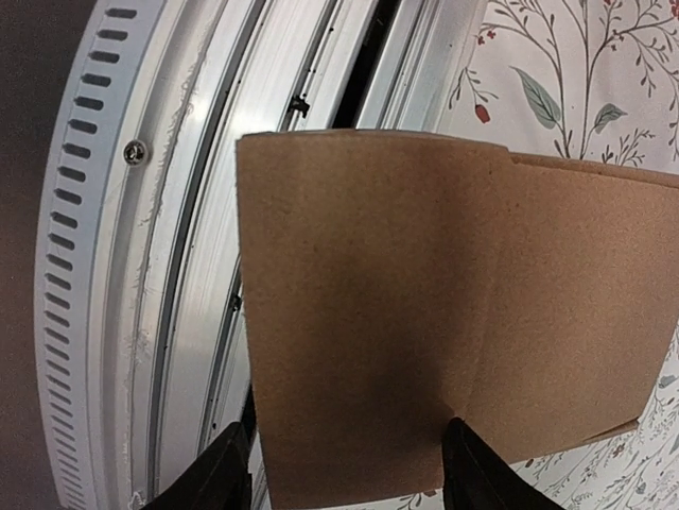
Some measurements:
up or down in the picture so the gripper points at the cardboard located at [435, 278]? Up
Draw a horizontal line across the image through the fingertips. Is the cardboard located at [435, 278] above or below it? Above
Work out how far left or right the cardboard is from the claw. 19 millimeters right
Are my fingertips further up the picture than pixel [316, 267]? No
